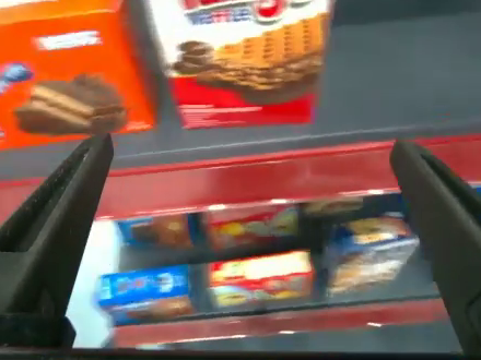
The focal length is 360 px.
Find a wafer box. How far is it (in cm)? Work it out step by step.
Position in the image: (241, 18)
Edges: (160, 47), (324, 47)
Apparent size = 324 - 160 = 164 px
Real size ≈ 9.8 cm
Depth = focal length × real size / apparent size = 360 × 9.8 / 164 = 21.5 cm
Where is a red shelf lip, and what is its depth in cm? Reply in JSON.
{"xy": [338, 318], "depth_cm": 57.6}
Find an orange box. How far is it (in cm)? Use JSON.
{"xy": [12, 75], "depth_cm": 22.7}
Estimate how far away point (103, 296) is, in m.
0.535
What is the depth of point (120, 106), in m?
0.257
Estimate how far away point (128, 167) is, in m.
0.265
